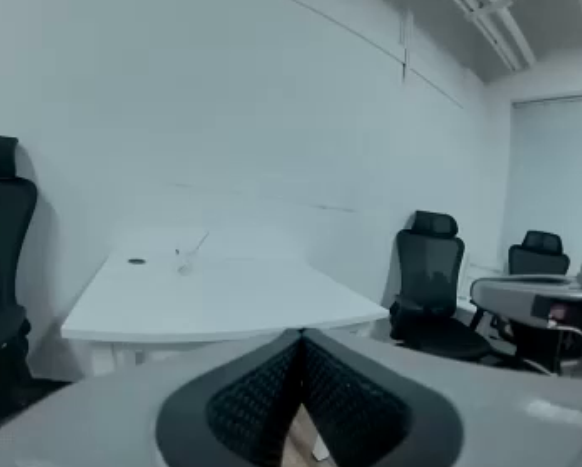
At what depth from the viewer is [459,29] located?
173.6cm

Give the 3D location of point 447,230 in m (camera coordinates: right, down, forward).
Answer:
(1.135, -0.006, 1.646)

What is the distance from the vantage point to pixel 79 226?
88.6 cm

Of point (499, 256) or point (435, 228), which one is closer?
point (435, 228)

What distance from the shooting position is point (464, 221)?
2091 mm

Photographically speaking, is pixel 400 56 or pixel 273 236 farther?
pixel 400 56

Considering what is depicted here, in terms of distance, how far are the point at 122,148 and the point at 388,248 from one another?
1.63 metres

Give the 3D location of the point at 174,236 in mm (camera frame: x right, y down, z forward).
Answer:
(-510, 21, 1066)

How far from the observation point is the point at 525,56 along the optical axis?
143.3 cm

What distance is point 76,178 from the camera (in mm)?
846

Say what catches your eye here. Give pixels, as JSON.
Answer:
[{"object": "spoon", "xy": [193, 245]}]

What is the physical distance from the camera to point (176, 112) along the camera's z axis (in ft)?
3.17

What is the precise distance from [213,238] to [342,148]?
0.85 metres

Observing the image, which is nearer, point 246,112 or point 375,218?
point 246,112

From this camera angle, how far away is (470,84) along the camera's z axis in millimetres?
1896

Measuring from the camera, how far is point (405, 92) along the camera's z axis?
150.9 cm

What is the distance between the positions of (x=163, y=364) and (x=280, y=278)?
0.97 meters

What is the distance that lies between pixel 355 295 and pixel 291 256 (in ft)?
1.51
